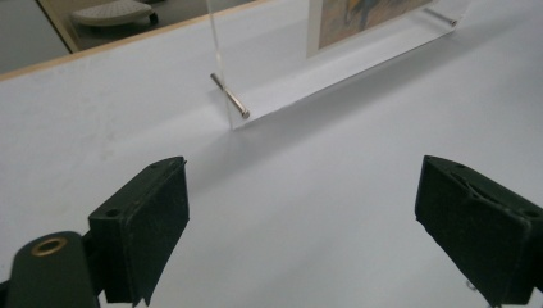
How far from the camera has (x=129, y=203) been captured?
0.219 ft

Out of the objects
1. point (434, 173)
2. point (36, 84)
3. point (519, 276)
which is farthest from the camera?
point (36, 84)

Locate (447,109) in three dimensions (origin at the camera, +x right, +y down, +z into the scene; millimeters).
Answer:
(191, -48, 300)

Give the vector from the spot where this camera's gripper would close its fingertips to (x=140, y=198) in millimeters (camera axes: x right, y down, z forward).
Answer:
(-42, 3, -45)

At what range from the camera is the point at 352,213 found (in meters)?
0.206

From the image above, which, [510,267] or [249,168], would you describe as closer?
[510,267]

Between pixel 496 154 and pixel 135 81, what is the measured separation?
0.502 metres

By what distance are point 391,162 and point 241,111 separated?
0.172m

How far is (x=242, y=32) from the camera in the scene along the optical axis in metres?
0.417

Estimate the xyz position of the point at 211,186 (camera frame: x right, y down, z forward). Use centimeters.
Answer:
(-5.9, 3.2, 27.4)

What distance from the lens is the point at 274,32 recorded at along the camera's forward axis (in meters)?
0.383

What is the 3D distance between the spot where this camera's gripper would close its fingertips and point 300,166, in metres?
0.133

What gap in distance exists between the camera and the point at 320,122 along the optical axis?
26.5cm

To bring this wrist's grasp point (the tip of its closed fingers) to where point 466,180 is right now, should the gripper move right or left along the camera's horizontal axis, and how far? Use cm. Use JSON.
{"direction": "right", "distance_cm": 4.4}

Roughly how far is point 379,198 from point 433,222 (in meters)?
0.122

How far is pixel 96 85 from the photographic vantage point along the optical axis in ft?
1.584

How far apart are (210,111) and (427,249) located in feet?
0.874

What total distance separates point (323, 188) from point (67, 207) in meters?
0.321

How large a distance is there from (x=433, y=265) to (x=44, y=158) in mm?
491

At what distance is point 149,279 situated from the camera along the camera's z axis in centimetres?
7.1

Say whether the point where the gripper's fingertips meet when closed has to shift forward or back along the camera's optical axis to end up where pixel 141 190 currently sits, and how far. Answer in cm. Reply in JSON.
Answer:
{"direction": "back", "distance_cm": 4.1}

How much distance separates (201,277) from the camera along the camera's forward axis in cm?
22.4

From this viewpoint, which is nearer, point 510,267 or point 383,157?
point 510,267

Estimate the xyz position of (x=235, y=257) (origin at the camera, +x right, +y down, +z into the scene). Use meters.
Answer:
(-0.029, 0.082, 0.222)

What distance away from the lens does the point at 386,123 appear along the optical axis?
0.794 feet

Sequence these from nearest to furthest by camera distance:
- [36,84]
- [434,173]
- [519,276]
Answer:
[519,276] → [434,173] → [36,84]
